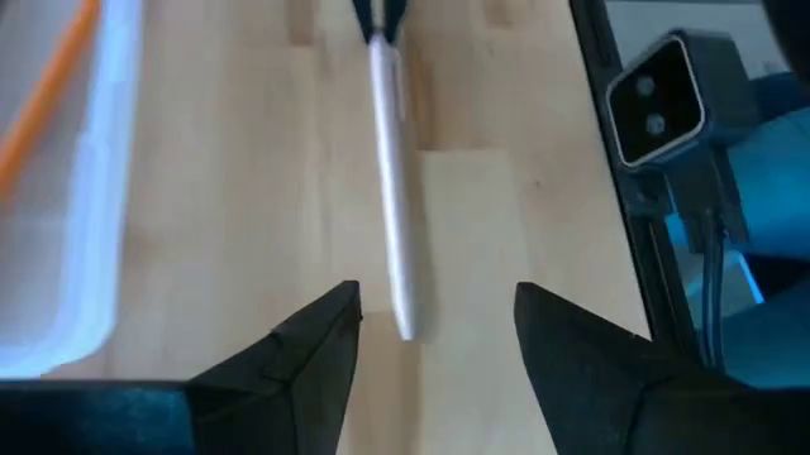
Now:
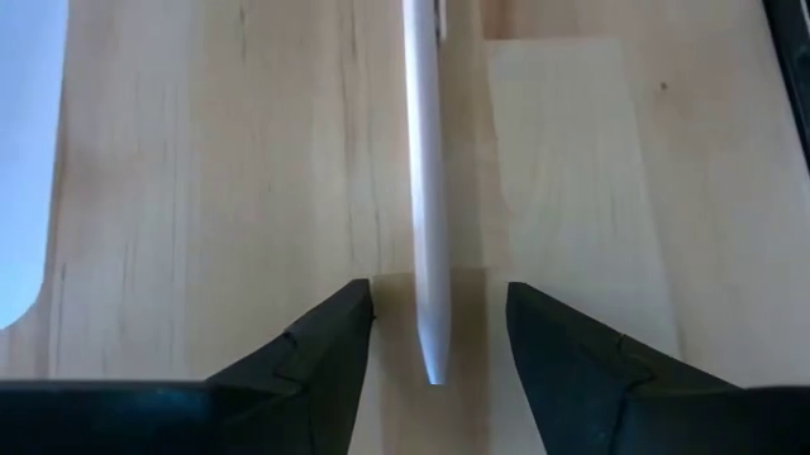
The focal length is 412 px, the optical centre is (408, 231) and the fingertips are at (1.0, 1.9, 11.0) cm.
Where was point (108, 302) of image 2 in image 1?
[156, 336]
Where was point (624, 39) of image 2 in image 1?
[510, 152]
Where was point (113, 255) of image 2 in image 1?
[160, 303]
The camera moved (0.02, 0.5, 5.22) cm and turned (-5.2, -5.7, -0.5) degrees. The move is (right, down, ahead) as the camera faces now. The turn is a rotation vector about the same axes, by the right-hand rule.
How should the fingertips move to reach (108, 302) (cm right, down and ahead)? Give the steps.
Match in image 1: (156, 336)
Lens distortion: small
Without the rotation = (156, 336) rotated by (5.2, 5.7, 0.5) degrees = (212, 291)
Shift in x = 212 - 108 = 104 px
Pixels from centre = 212 - 408 = -196 px
Depth = (focal length * move right - pixels from centre * move ahead) / shift = (412 * 0.02 - (-196) * 5.22) / 104 = (8.24 - (-1023.12)) / 104 = 1031.36 / 104 = 9.9 cm
Right of the camera = (x - centre x) * depth / focal length = (108 - 408) * 9.9 / 412 = -7.2 cm
Down from the camera = (y - centre y) * depth / focal length = (302 - 231) * 9.9 / 412 = 1.7 cm
From the fingertips = (right, down, depth) - fingertips = (-7.2, 1.7, 9.9) - (1.0, 1.9, 11.0) = (-8.2, -0.2, -1.1) cm
Between the fingers? no
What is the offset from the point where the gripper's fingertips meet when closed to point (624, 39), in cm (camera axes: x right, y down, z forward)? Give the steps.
Match in image 1: (510, 152)
Lens distortion: small
Without the rotation = (510, 152) rotated by (5.2, 5.7, 0.5) degrees = (559, 110)
Shift in y = 110 - 39 = 71 px
Pixels from centre = 110 - 231 = -121 px
Depth = (focal length * move down - pixels from centre * move ahead) / shift = (412 * 0.5 - (-121) * 5.22) / 71 = (206 - (-631.62)) / 71 = 837.62 / 71 = 11.8 cm
Right of the camera: about 6.3 cm
Down from the camera: about -5.6 cm
From the fingertips = (right, down, depth) - fingertips = (6.3, -5.6, 11.8) - (1.0, 1.9, 11.0) = (5.3, -7.5, 0.8) cm
Between the fingers? no
